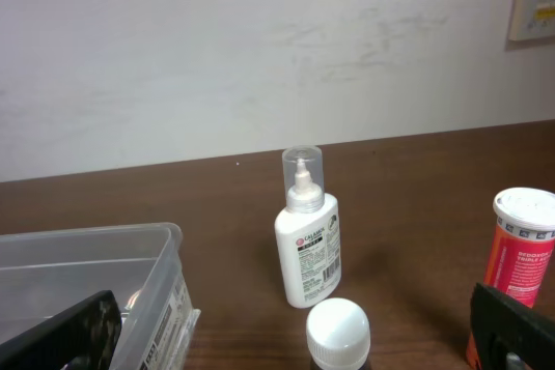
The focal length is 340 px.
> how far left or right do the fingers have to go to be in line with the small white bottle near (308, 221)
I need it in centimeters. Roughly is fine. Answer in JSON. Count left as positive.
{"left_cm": -2}
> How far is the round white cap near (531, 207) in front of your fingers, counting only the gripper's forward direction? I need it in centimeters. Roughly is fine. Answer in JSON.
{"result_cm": 8}
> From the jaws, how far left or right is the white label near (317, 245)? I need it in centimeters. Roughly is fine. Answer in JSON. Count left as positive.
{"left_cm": -3}
